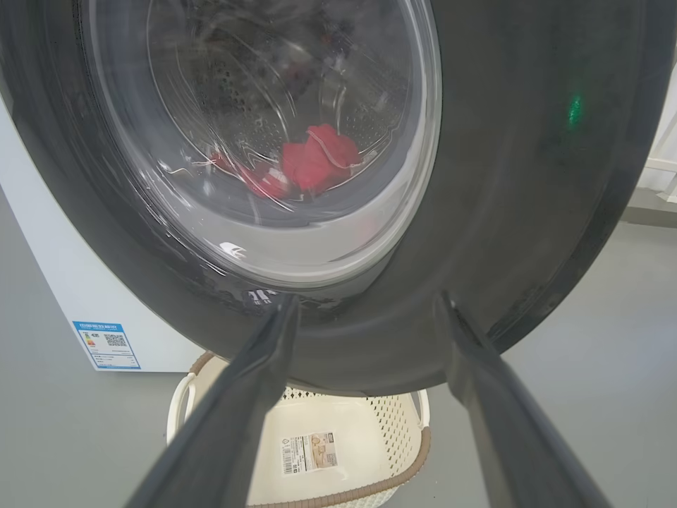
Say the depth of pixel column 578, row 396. 60.7 cm
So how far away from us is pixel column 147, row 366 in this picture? 57.5 cm
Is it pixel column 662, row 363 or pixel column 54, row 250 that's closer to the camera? pixel column 54, row 250
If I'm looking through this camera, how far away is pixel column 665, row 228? 115.8 cm
